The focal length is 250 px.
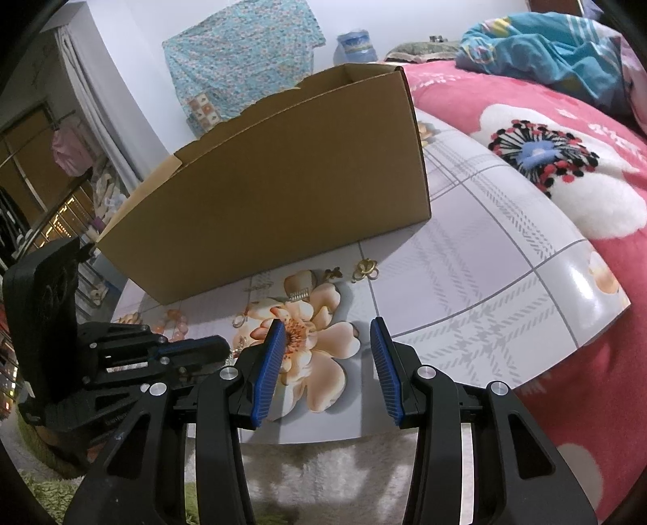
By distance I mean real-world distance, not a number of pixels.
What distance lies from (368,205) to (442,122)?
21.5 centimetres

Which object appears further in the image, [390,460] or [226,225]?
[226,225]

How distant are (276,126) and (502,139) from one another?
0.223 metres

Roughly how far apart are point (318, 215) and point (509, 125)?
0.749 feet

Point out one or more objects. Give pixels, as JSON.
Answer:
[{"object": "pink floral blanket", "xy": [538, 162]}]

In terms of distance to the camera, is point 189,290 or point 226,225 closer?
point 226,225

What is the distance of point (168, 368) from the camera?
119 mm

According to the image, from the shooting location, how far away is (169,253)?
7.16 inches

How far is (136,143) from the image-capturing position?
4.086 ft

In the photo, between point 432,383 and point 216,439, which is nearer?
point 216,439

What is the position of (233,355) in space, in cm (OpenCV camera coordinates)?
(-7.4, 6.7, 16.8)

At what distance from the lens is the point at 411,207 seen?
17.1 cm

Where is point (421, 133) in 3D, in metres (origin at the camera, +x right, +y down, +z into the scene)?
(0.105, -0.154, 0.248)

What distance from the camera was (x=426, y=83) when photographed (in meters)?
0.344

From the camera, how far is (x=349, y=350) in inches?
5.59

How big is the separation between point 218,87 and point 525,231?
2.337 m

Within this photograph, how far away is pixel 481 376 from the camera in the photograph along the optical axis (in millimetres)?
100

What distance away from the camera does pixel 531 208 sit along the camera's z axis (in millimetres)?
130
